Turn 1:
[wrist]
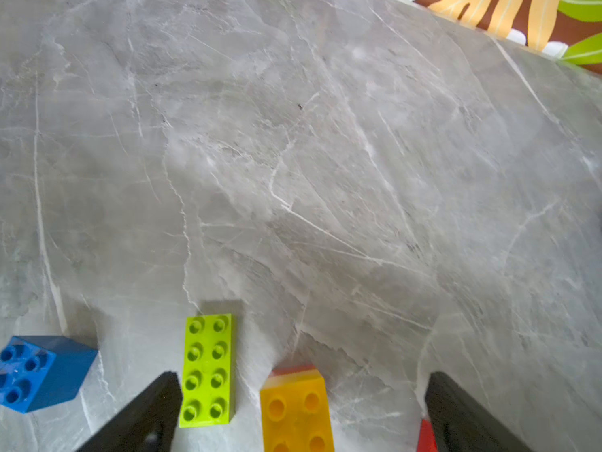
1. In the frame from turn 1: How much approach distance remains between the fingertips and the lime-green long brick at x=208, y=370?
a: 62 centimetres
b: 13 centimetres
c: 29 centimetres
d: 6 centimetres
d: 6 centimetres
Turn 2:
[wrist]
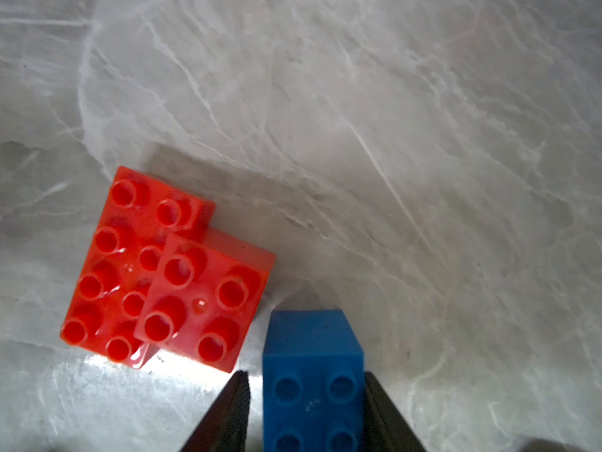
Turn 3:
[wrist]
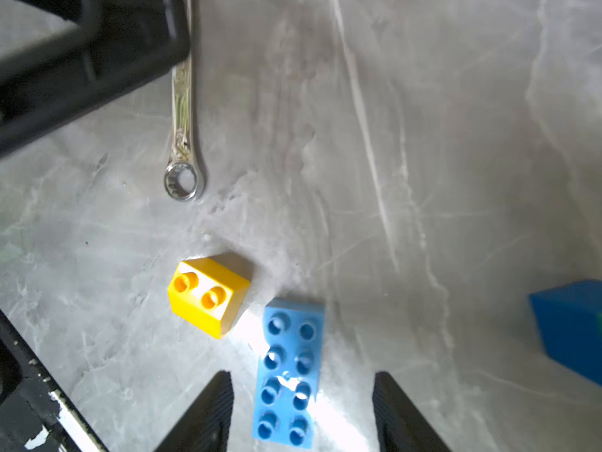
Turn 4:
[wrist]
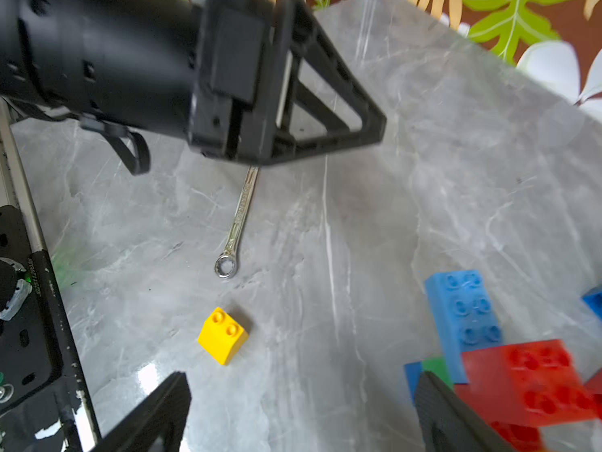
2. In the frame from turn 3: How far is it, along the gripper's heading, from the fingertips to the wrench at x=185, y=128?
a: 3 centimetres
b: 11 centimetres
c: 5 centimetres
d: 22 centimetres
b: 11 centimetres
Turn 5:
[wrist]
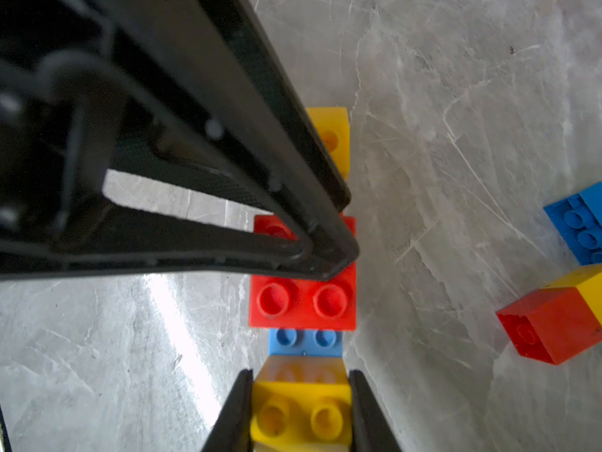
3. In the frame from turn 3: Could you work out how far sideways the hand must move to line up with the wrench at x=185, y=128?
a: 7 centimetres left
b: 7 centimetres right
a: 7 centimetres left
